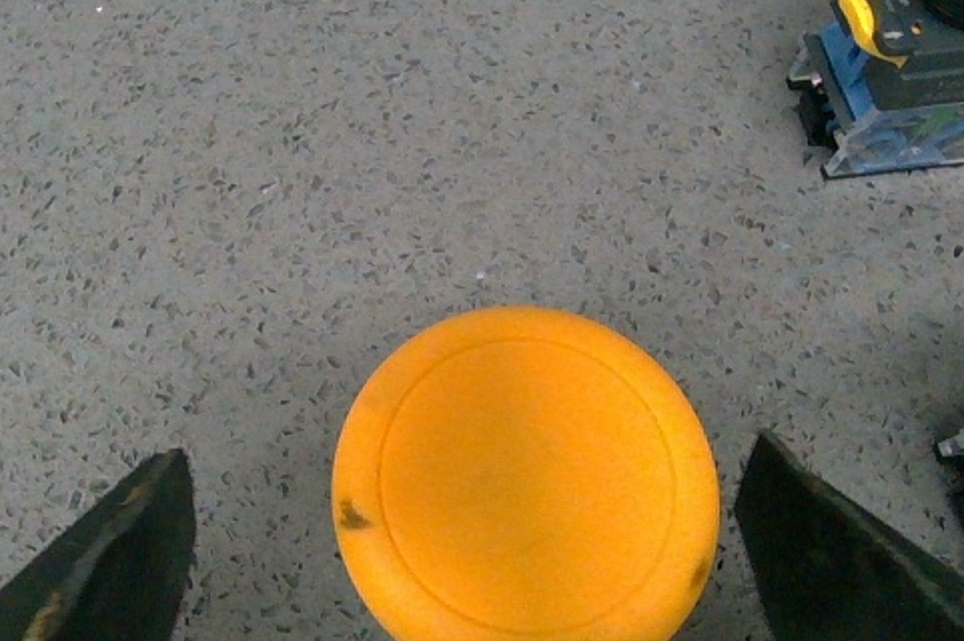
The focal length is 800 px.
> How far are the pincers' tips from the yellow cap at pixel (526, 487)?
2.5 centimetres.
